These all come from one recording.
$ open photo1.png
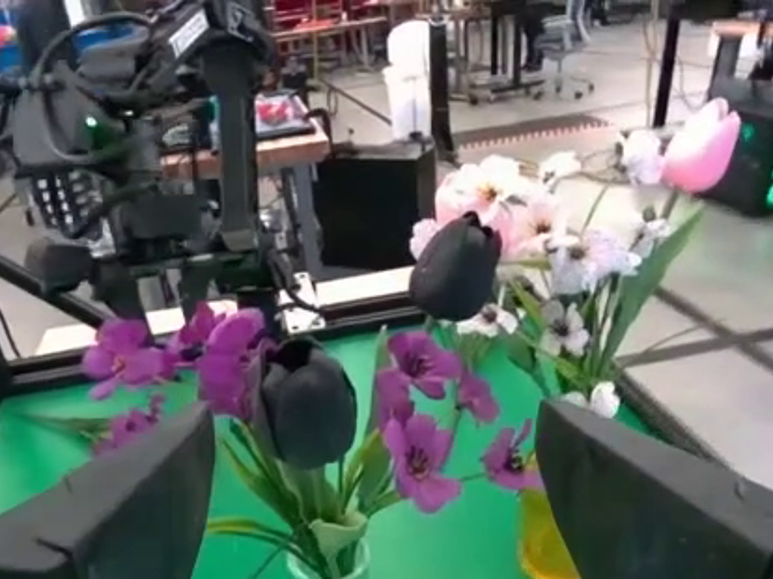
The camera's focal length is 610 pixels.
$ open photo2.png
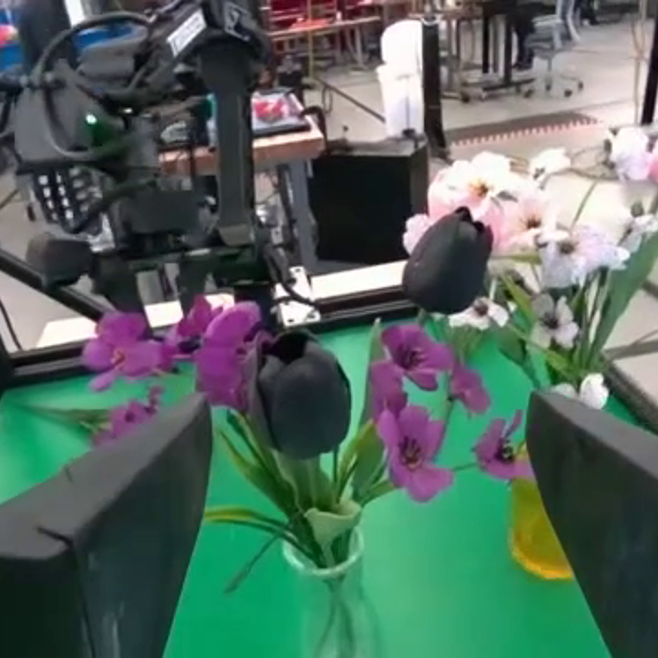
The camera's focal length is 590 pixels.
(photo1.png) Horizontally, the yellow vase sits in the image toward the right.
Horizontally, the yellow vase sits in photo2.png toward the right.
